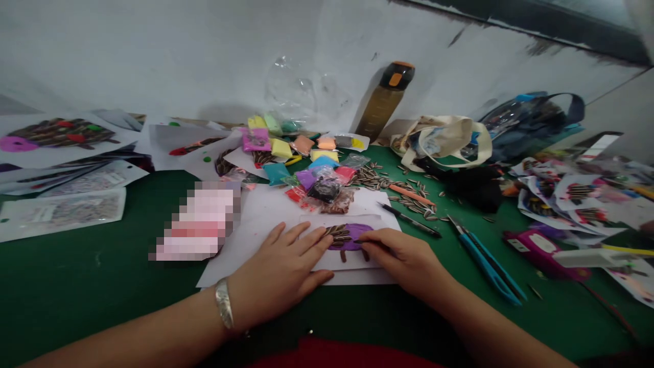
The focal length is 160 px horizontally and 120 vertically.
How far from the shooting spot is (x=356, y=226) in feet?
0.92

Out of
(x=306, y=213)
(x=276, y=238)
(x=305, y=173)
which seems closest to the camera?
(x=276, y=238)

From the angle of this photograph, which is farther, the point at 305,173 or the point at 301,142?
the point at 301,142

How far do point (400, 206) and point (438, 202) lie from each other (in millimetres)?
107

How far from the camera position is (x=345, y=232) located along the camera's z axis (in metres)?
0.26

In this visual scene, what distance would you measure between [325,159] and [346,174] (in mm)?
64

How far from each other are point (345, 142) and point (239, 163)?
278 millimetres

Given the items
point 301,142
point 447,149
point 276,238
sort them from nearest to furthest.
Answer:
point 276,238 < point 301,142 < point 447,149

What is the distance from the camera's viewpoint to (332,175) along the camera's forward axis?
32.2 centimetres

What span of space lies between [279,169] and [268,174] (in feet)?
0.10

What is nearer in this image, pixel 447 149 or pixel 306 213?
pixel 306 213

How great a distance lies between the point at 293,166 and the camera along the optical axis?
38.7 cm

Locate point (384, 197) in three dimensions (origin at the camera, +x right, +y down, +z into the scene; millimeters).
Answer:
(127, 38, 343)

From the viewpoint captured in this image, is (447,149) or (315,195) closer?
(315,195)

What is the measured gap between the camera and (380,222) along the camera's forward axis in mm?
293

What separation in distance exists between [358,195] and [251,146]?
10.37 inches

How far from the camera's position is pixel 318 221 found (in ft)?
0.91

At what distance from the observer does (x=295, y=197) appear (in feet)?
0.99

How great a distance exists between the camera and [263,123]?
0.38 m

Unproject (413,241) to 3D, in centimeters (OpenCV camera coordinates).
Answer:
(10.8, 9.3, 19.4)

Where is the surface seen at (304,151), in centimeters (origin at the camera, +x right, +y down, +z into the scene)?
(-5.1, -10.4, 38.4)

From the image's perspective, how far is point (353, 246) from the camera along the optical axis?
252 millimetres

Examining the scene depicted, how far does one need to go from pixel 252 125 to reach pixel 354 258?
1.411 ft
